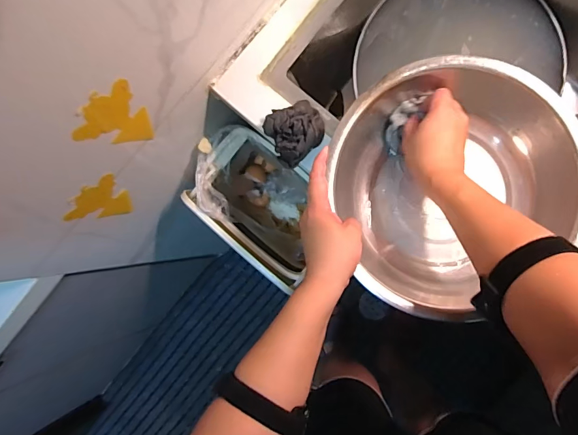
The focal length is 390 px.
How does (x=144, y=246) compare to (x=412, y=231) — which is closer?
(x=412, y=231)

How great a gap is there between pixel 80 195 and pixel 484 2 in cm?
63.6

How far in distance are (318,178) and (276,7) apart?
0.266 meters

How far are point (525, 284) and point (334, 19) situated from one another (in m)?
0.429

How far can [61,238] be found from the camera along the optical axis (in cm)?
53.4

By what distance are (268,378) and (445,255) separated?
272 mm

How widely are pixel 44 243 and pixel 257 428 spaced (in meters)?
0.363

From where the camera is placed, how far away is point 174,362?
1.350 metres

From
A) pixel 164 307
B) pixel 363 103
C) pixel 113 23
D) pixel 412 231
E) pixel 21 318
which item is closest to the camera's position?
pixel 113 23

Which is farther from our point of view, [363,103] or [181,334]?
[181,334]

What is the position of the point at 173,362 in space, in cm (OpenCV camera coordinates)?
(-39.0, 50.2, 135.2)

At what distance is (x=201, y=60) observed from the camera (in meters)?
0.506

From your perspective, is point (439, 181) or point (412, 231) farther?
point (412, 231)

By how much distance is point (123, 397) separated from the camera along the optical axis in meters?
1.352

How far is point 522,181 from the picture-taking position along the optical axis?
0.446 meters

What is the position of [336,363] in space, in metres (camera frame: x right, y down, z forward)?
(0.102, 0.305, 0.788)

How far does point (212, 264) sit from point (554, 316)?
117.9 cm

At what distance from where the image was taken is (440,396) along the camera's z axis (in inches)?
44.80

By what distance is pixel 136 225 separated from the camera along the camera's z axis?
0.682m

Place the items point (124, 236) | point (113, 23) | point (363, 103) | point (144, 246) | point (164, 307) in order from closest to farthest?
point (113, 23)
point (363, 103)
point (124, 236)
point (144, 246)
point (164, 307)

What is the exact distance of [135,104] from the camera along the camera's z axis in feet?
1.507

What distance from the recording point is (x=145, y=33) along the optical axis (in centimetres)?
39.7

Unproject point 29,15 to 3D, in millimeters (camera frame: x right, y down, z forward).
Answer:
(-185, -145, 307)
